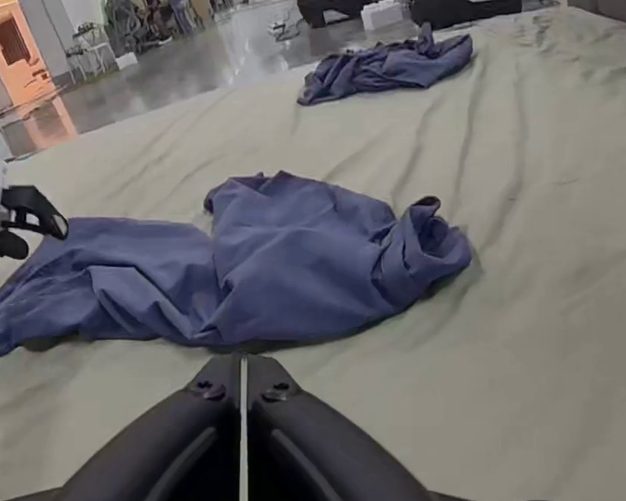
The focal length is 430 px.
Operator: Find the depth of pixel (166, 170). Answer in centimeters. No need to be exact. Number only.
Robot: 71
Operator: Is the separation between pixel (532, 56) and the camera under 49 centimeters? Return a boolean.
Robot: false
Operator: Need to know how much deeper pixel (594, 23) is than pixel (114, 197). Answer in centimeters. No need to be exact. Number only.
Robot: 10
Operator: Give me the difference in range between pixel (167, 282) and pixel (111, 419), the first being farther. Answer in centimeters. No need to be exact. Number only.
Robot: 8
